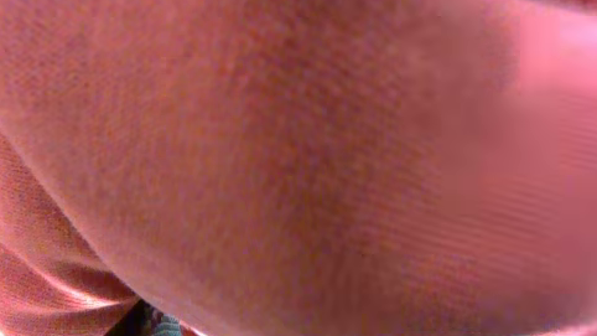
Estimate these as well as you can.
Query: In the left-right direction, how far is the red fabric at column 301, row 127 from the fingers?
Result: 0.009 m right.
Query: How far is the red fabric at column 301, row 127 from where the picture was taken?
Result: 0.061 m.
Query: Up or down, going by the wrist camera, to point the end effector at the red fabric at column 301, row 127?
Result: Up.
